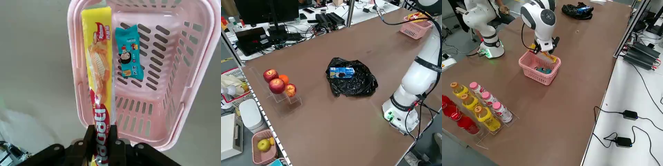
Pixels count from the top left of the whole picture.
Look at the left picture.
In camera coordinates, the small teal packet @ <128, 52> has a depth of 31.1 cm.
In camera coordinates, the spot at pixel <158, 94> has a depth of 36.8 cm.
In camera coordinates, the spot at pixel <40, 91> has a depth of 52.9 cm.
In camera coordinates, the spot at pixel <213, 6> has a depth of 13.9 cm.
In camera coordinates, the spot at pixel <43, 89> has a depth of 51.8 cm.
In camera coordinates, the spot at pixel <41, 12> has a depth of 37.1 cm.
